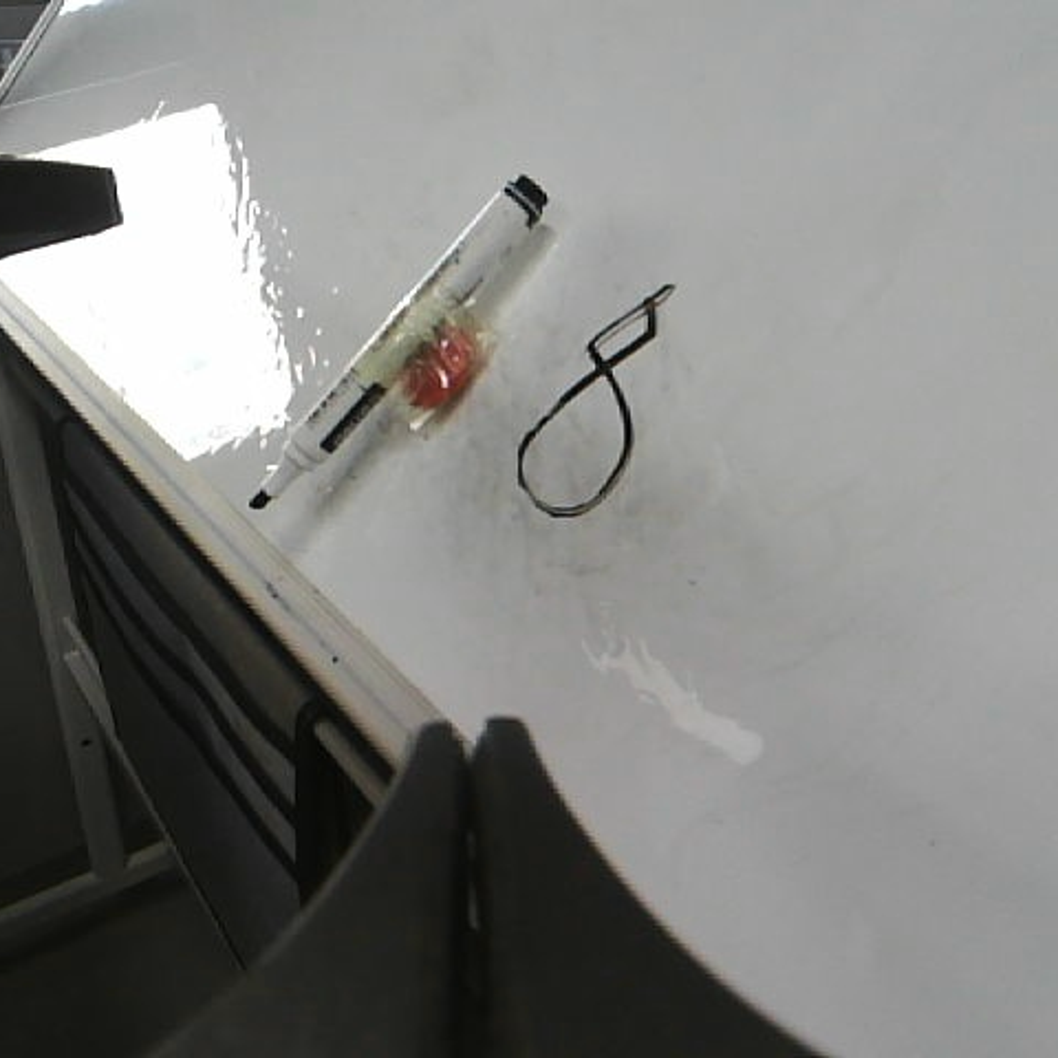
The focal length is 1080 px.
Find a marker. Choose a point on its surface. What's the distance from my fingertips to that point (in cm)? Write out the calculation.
Where the fingertips would meet: pixel (473, 799), depth: about 11.7 cm
Marker: pixel (505, 221), depth: about 34.4 cm
Forward = object depth - fingertip depth = 34.4 - 11.7 = 22.7 cm
Right of the fingertips: about 1.2 cm
Down from the fingertips: about -12.2 cm
Total distance = sqrt(forward^2 + right^2 + down^2) = sqrt(22.7^2 + 1.2^2 + (-12.2)^2) = 25.8 cm
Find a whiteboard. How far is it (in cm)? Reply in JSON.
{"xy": [834, 677], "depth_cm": 23.5}
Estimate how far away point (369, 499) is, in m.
0.362
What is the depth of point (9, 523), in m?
1.072
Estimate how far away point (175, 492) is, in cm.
44.6
